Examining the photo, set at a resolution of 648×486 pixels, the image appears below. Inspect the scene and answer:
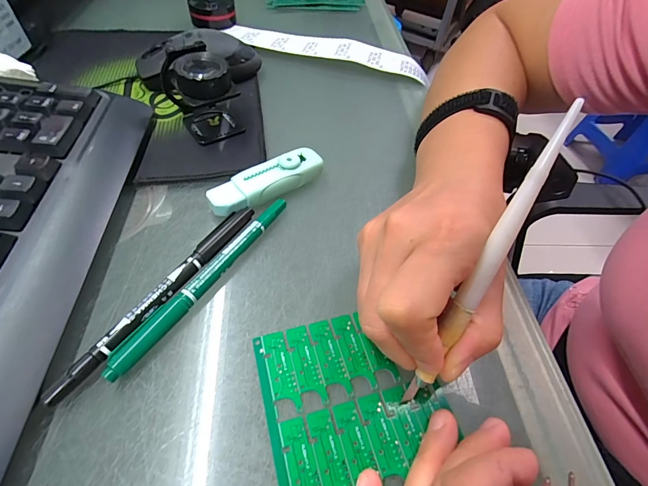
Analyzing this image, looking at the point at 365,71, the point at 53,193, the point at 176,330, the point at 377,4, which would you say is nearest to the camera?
the point at 176,330

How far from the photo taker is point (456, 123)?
23.1 centimetres

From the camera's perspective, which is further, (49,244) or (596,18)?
(596,18)

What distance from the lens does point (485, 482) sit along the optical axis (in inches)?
4.31

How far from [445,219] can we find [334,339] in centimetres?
8.7

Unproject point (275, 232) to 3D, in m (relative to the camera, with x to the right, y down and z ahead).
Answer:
(-0.033, -0.007, 0.229)

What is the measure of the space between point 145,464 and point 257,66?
336mm

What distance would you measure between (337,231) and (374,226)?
63 mm

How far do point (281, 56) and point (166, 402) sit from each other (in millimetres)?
355

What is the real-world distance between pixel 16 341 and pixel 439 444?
197mm

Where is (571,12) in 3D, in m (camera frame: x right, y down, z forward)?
(0.176, -0.164, 0.243)

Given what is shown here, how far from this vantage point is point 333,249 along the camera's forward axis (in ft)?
0.741

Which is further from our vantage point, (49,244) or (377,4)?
(377,4)

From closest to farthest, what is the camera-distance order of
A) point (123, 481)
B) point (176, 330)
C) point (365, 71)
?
1. point (123, 481)
2. point (176, 330)
3. point (365, 71)

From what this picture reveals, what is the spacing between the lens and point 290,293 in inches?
7.96

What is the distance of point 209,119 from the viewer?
297mm

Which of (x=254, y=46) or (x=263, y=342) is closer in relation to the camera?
(x=263, y=342)

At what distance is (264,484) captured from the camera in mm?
145

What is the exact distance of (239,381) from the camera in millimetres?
169

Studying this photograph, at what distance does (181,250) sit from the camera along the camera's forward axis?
0.705 feet

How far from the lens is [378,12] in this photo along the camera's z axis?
466 mm

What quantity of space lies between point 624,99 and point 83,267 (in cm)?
36.3

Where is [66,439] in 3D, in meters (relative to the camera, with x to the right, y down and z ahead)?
(-0.114, 0.087, 0.151)
